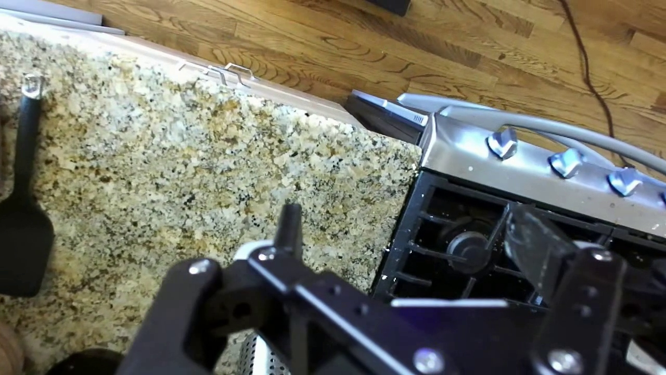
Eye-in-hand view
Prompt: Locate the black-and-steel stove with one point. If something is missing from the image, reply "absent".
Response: column 536, row 176

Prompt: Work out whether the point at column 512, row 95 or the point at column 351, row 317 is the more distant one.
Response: The point at column 512, row 95.

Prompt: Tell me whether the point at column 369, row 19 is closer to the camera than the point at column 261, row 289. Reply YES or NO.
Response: NO.

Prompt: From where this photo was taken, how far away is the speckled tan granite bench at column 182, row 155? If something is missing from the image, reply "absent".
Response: 58.0 cm.

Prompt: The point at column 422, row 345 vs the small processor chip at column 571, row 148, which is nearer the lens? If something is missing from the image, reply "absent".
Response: absent

